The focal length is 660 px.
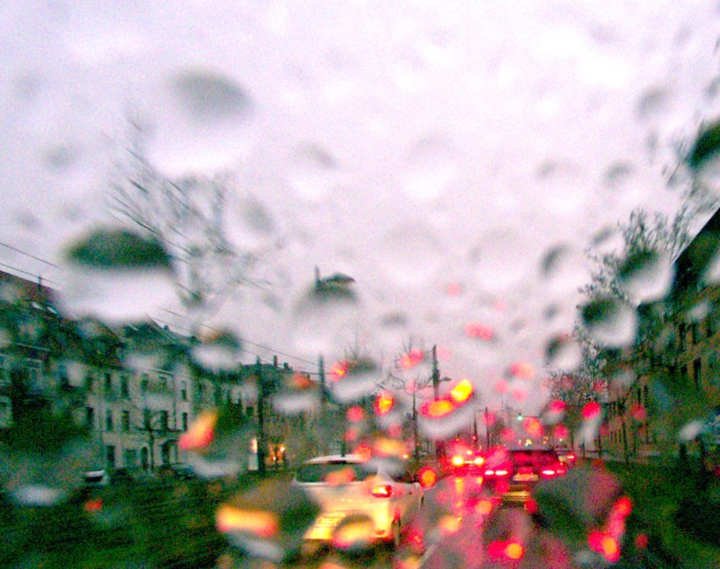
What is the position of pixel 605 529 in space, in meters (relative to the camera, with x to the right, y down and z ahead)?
(4.60, 4.45, 11.34)

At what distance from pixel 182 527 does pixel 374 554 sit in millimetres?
6545

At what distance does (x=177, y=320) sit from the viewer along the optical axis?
1307 cm

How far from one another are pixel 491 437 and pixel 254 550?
5.37 m

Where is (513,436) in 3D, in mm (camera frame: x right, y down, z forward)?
(2960, 2809, 12376)

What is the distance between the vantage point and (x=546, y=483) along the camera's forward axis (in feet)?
39.3

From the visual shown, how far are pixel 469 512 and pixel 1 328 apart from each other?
171 ft

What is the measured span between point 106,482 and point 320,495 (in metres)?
39.6

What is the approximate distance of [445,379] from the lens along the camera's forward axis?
4380cm

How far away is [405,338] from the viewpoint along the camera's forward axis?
39011 mm

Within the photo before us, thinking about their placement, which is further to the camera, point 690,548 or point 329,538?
point 329,538

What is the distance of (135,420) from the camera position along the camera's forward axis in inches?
2767

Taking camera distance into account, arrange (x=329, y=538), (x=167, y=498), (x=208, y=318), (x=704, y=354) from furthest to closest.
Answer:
(x=167, y=498)
(x=208, y=318)
(x=329, y=538)
(x=704, y=354)

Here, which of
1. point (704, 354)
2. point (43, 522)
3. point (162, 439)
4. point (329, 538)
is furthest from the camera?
point (162, 439)

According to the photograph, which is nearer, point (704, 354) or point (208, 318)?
point (704, 354)

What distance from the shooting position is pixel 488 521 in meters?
12.1

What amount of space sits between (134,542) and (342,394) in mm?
29892

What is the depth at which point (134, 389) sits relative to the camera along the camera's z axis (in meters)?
71.2

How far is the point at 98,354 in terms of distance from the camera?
1115 inches

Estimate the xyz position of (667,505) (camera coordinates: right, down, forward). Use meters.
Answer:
(6.53, 4.48, 12.65)

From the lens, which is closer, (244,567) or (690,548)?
(690,548)

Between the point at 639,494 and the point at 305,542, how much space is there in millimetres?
10660

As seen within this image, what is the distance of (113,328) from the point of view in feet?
239
